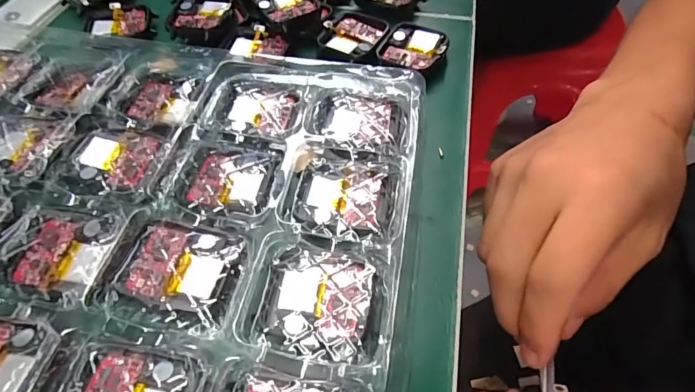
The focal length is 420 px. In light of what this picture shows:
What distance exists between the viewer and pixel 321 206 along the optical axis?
194 mm

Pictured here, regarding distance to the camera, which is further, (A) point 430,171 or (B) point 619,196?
(A) point 430,171

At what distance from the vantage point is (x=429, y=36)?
26.3 cm

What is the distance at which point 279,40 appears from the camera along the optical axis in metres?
0.267

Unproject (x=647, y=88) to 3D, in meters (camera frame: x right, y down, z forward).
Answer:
(0.160, -0.057, 0.225)

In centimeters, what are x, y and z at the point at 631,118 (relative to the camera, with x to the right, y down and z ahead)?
(13.7, -3.7, 20.4)

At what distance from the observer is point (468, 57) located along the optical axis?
27.1cm

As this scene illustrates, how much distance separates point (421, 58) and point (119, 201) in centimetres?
18.3

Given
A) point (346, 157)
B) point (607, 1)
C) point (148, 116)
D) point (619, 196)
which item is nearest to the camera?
point (619, 196)

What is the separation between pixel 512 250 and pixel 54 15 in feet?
1.117

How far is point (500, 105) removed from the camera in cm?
83.0

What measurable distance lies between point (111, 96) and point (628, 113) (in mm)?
266

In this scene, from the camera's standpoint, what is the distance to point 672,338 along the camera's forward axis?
29.0cm

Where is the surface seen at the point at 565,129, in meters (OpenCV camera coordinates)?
(0.110, -0.034, 0.214)

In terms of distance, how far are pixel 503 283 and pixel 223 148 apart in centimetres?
14.6

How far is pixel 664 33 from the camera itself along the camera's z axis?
0.893 feet

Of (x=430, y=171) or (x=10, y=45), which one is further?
(x=10, y=45)

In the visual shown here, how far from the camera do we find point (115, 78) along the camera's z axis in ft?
0.787

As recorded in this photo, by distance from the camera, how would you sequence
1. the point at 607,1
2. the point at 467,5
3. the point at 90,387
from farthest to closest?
the point at 607,1, the point at 467,5, the point at 90,387

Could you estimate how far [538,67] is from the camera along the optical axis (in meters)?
0.794

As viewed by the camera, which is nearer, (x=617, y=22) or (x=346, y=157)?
(x=346, y=157)

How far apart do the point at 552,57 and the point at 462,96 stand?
2.138 feet

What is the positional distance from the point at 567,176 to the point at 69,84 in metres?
0.268
